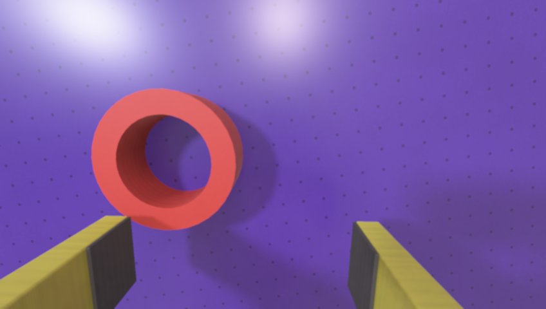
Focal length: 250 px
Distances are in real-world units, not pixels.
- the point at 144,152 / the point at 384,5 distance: 11cm
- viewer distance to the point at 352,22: 9cm
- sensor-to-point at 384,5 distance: 9cm
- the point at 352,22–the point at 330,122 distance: 4cm
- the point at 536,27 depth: 9cm
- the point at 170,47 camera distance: 9cm
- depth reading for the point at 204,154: 10cm
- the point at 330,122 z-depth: 10cm
